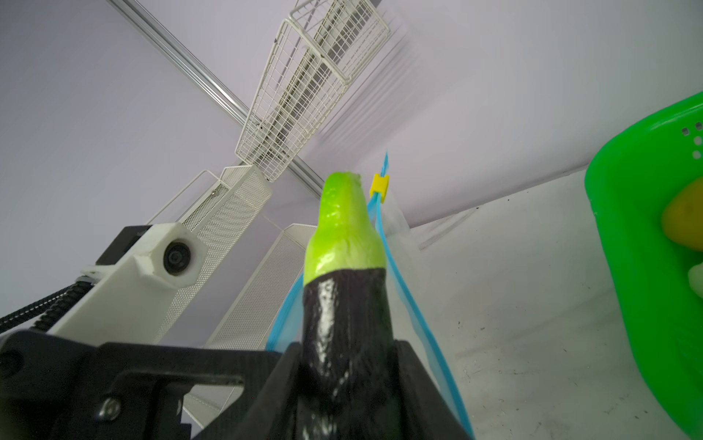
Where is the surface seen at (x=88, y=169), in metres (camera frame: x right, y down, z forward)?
(-0.456, -0.071, 0.432)

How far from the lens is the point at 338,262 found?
77 millimetres

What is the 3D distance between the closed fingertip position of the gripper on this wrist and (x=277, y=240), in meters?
0.49

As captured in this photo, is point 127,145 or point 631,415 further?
point 127,145

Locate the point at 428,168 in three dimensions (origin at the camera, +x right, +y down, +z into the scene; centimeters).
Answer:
(16.6, -8.5, 50.6)

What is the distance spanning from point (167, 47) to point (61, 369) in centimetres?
67.9

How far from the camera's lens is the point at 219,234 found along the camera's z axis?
0.40m

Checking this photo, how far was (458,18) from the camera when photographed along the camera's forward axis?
323mm

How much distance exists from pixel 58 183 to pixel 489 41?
0.69 metres

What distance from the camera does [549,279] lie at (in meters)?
0.30

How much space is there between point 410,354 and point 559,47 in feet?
1.31

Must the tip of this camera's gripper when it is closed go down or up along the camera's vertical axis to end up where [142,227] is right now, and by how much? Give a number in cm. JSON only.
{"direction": "up", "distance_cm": 4.2}

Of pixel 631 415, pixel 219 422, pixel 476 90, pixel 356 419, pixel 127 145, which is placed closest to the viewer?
pixel 356 419

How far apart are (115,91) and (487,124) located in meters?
0.70

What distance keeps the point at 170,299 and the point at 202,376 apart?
0.08 meters

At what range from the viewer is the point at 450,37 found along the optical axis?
0.34 m

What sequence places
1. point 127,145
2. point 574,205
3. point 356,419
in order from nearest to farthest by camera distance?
point 356,419
point 574,205
point 127,145

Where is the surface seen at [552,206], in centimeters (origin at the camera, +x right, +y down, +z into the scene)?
(29.5, -0.9, 35.5)

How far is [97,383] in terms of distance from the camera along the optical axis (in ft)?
0.30

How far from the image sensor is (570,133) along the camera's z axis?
1.160 feet

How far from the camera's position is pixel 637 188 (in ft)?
0.75

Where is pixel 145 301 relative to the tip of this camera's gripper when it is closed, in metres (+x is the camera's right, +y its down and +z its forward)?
(-0.115, -0.003, 0.047)

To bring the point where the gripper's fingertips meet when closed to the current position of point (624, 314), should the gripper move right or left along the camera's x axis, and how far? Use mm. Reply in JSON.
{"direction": "right", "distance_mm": 179}

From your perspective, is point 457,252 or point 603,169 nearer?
point 603,169

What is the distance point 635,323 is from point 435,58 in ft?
1.17

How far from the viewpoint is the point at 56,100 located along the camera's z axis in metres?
0.43

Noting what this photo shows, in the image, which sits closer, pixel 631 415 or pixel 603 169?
pixel 631 415
